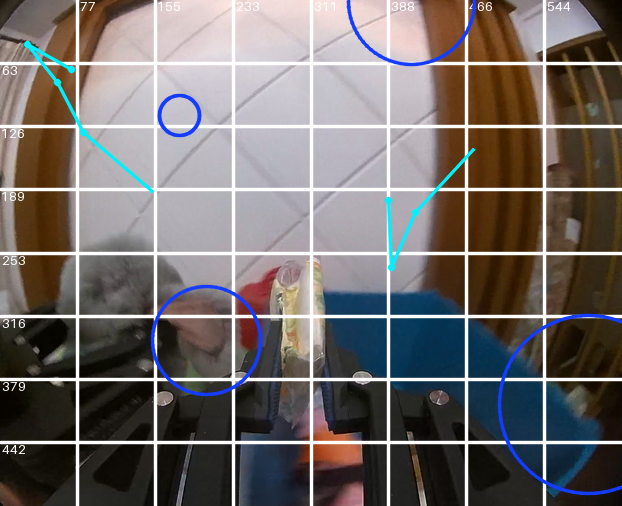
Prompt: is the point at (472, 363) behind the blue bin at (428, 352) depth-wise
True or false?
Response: false

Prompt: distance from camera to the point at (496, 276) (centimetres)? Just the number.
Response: 66.9

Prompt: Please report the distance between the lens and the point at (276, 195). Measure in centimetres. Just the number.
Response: 73.7

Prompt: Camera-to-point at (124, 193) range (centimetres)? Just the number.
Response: 70.6

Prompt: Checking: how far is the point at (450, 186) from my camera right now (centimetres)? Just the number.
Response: 64.1

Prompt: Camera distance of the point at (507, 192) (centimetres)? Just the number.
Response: 61.0

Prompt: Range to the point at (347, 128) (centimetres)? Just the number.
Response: 69.9

